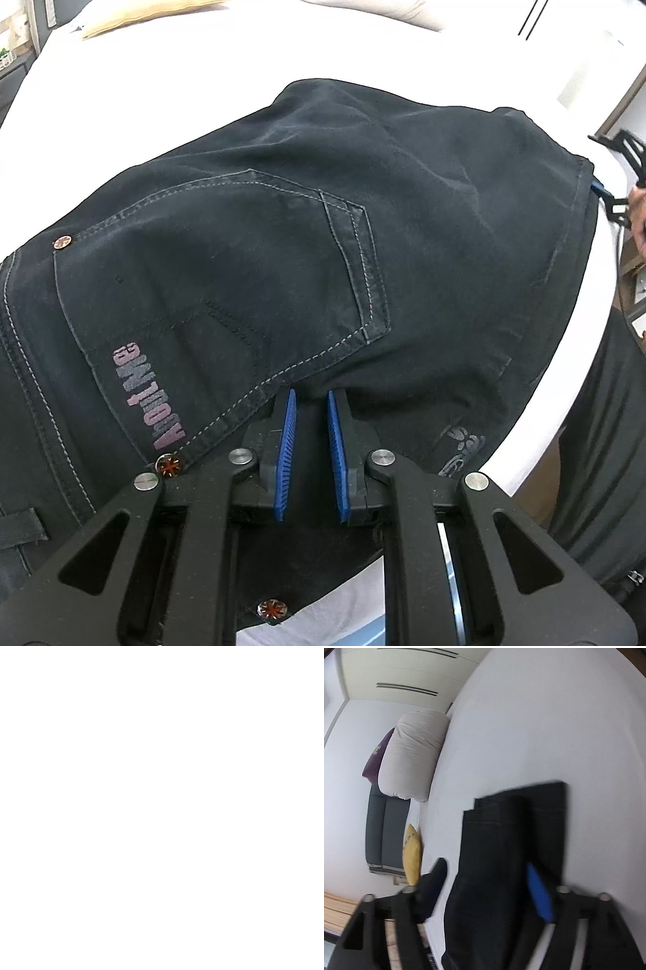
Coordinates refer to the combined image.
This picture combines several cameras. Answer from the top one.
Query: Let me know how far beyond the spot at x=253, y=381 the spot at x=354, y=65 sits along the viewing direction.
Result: Roughly 20.7 cm.
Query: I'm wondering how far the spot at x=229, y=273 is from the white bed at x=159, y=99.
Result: Roughly 26.2 cm.
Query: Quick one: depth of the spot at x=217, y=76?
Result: Roughly 25.6 cm.
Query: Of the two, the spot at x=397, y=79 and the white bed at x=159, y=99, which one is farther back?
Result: The spot at x=397, y=79.
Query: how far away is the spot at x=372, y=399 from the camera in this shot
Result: Roughly 13.9 cm.
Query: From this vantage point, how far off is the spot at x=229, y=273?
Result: Roughly 13.2 cm.
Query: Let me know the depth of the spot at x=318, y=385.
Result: Roughly 13.4 cm.
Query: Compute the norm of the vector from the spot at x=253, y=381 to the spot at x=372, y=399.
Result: Roughly 5.5 cm.
